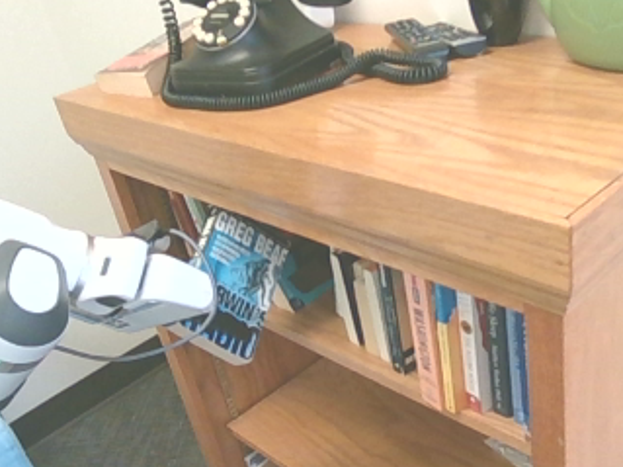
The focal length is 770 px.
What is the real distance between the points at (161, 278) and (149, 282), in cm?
1.2
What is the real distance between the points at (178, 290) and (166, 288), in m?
0.012
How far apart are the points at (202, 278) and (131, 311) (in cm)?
11.2
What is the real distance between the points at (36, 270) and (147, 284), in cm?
12.4
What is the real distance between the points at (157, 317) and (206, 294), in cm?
8.9
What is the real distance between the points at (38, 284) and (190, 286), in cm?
16.1
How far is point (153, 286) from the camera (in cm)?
77.0
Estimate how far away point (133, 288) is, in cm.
75.9
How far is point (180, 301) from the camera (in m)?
0.779
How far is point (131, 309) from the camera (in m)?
0.850
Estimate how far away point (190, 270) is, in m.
0.791
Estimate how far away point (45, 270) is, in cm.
67.2
